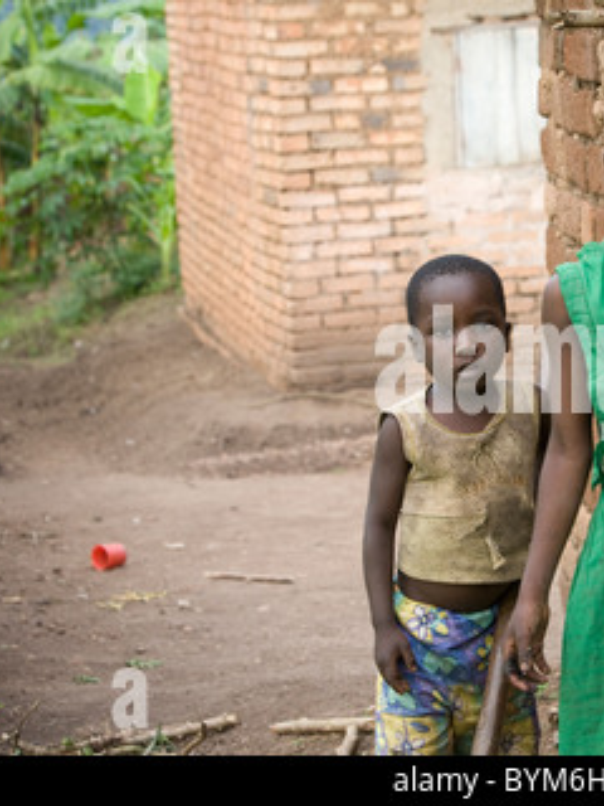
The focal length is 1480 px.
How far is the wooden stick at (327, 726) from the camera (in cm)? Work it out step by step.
Endpoints: (269, 726), (373, 724)
Real size ~ 30.9 cm
Apparent size = sqrt((373 - 269)**2 + (726 - 724)**2) = 104 px
Distance = focal length * real size / apparent size = 1480 * 30.9 / 104 = 439.7 cm
